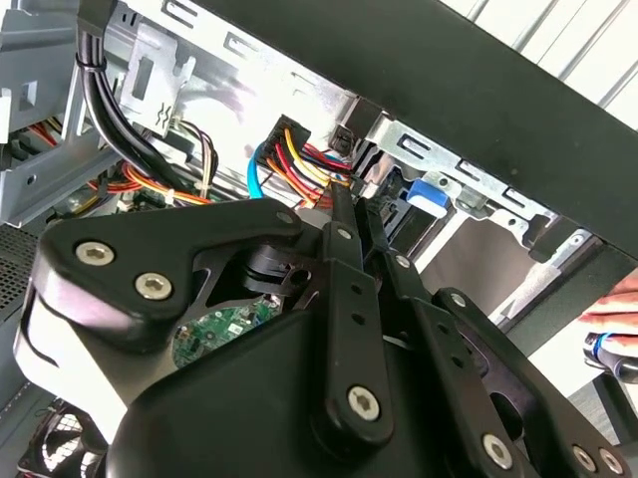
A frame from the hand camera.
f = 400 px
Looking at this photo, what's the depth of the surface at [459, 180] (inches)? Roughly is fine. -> ~6 inches
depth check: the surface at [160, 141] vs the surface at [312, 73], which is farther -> the surface at [160, 141]
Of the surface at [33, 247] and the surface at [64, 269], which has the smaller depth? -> the surface at [64, 269]
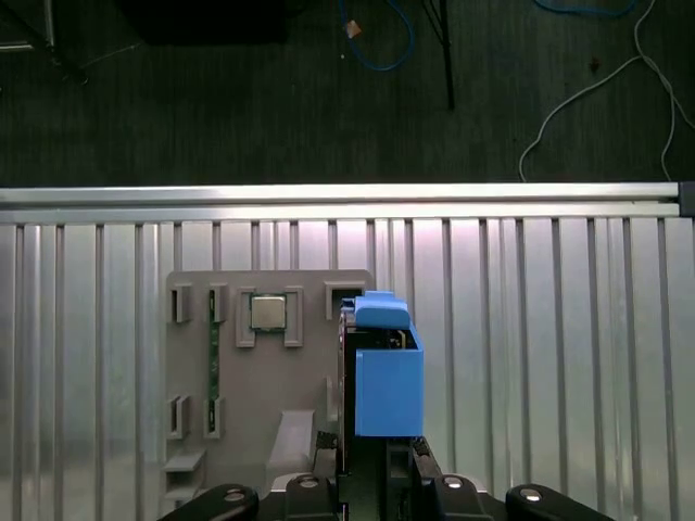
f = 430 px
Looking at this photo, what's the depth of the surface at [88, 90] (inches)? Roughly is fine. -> ~49 inches
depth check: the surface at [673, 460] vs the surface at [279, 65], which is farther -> the surface at [279, 65]
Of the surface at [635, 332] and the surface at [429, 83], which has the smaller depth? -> the surface at [635, 332]
